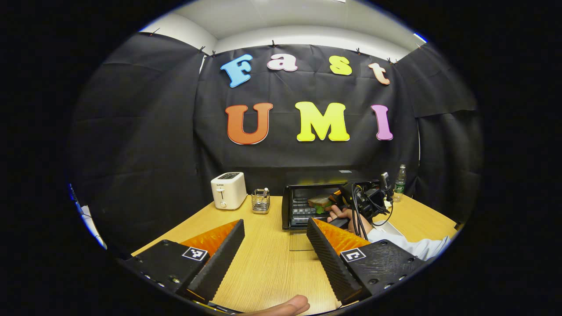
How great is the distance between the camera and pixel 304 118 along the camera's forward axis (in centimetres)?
79.7

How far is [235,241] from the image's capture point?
107 mm

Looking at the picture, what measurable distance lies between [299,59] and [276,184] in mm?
1028

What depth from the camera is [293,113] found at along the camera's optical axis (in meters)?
0.798

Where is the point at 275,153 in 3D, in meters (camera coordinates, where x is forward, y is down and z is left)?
(0.812, -0.053, 0.020)

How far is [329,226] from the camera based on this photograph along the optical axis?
4.74 inches

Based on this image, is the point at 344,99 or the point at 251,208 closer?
the point at 251,208

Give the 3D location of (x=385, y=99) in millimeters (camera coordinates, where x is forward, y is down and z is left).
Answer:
(694, -508, -769)

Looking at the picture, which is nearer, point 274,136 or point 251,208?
point 251,208

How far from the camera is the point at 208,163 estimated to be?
0.855 meters

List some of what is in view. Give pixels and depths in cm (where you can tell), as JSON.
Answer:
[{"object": "wooden table", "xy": [268, 267]}, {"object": "black electric oven", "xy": [307, 206], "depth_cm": 51.6}, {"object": "small wire holder", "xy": [261, 201]}, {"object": "bottle", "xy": [399, 177]}, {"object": "white toaster", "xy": [228, 190], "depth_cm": 54.8}]

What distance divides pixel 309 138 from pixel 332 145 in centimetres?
14.5

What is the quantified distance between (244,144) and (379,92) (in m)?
1.052

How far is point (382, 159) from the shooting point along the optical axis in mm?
751

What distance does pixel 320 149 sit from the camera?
79.7 centimetres

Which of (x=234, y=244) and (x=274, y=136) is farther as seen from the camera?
(x=274, y=136)

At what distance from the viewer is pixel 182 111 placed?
0.662 m

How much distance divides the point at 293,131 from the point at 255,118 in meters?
0.249
